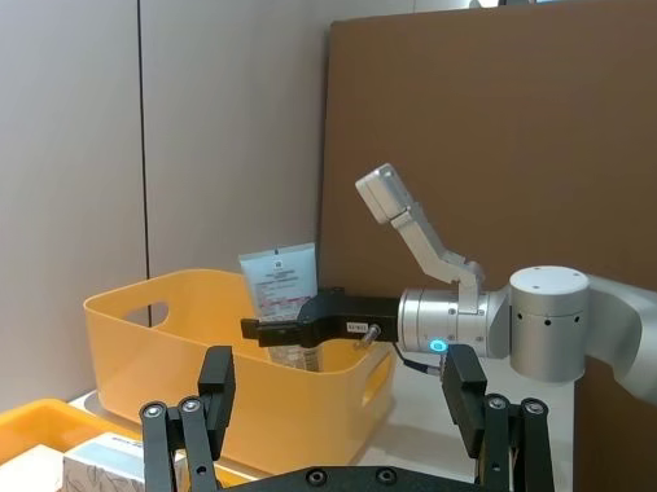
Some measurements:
Prompt: Depth estimate for the tube near <279, 284>, please.
Options: 51.1 cm | 25.5 cm
Response: 51.1 cm

Prompt: which one closer to camera, the point at <607, 477> or the point at <495, 479>?
Options: the point at <607, 477> | the point at <495, 479>
Response: the point at <495, 479>

Prompt: The point at <371, 140> or the point at <603, 0>, which one's closer?
Options: the point at <371, 140> | the point at <603, 0>
Response: the point at <603, 0>

Prompt: How far apart are the point at <603, 0> and the tube near <279, 284> in real space, point to point?
Options: 62.0 cm | 95.7 cm
Response: 62.0 cm

